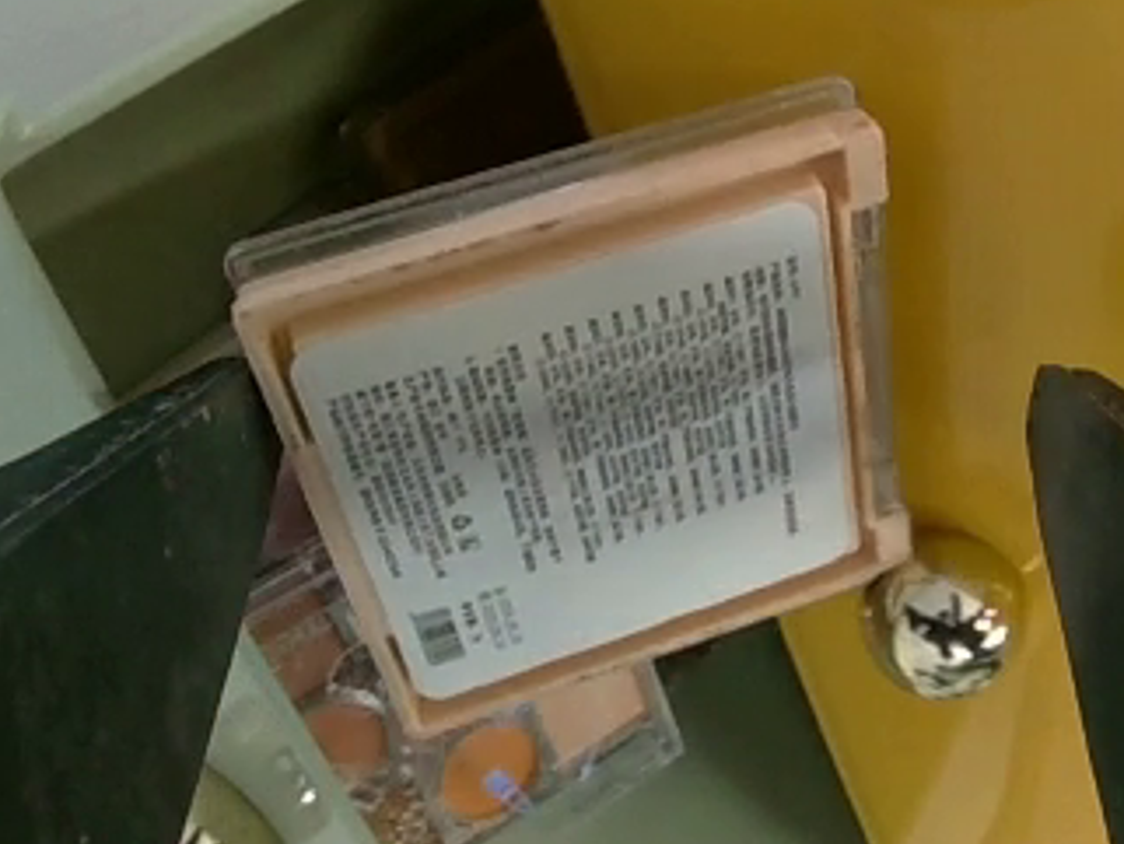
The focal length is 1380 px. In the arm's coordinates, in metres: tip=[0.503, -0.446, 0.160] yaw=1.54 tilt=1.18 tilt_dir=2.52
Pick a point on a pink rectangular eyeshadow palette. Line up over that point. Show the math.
Pink rectangular eyeshadow palette: pixel (604, 400)
Where the gripper would land: (606, 388)
Gap right in the image: about 0.001 m
Gap up in the image: about -0.002 m
Image right, in the arm's axes = (cos(yaw), sin(yaw)) = (cos(1.54), sin(1.54)) = (0.031, 1.000)
Image up, in the arm's axes = (-sin(yaw), cos(yaw)) = (-1.000, 0.031)
Move = gap right * image right + gap up * image up = 0.001 * (0.031, 1.000) + (-0.002) * (-1.000, 0.031) = (0.002, 0.001) m
New position = tip + move = (0.503, -0.446) + (0.002, 0.001) = (0.505, -0.445) m
Distance to move = sqrt(0.002^2 + 0.001^2) = 0.002 m
Lined up already (within 0.02 m)? 0.002 < 0.02, so yes
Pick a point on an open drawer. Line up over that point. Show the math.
Open drawer: pixel (166, 138)
Where the gripper would land: (606, 388)
Gap right in the image: about -0.031 m
Gap up in the image: about 0.027 m
Image right, in the arm's axes = (cos(yaw), sin(yaw)) = (cos(1.54), sin(1.54)) = (0.031, 1.000)
Image up, in the arm's axes = (-sin(yaw), cos(yaw)) = (-1.000, 0.031)
Move = gap right * image right + gap up * image up = -0.031 * (0.031, 1.000) + 0.027 * (-1.000, 0.031) = (-0.028, -0.030) m
New position = tip + move = (0.503, -0.446) + (-0.028, -0.030) = (0.475, -0.476) m
Distance to move = sqrt((-0.028)^2 + (-0.030)^2) = 0.041 m
Lined up already (within 0.02 m)? 0.041 >= 0.02, so no
